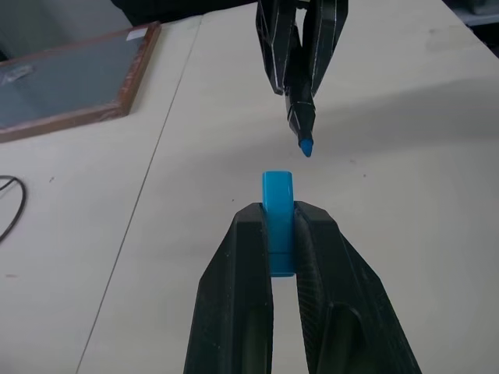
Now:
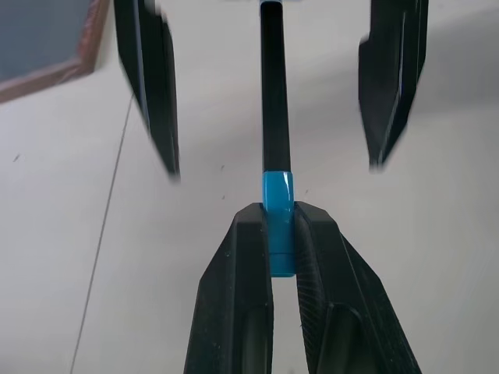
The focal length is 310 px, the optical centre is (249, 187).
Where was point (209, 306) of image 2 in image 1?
on the gripper
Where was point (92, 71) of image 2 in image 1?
[127, 114]
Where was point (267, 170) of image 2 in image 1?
moved
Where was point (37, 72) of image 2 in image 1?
[81, 111]
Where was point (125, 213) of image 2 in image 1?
[143, 232]
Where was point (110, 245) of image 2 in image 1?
[127, 259]
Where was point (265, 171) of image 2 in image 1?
moved
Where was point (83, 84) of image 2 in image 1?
[117, 124]
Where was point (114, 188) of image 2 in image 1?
[136, 210]
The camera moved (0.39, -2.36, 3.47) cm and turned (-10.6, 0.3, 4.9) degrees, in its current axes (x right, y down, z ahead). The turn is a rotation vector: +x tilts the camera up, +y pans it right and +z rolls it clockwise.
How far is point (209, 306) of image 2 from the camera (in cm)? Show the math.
In image 1: it moves with the camera, so can't triangulate
Depth ≈ 6.1 cm
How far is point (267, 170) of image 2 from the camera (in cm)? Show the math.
In image 1: it moved, so can't triangulate
Depth ≈ 10.3 cm
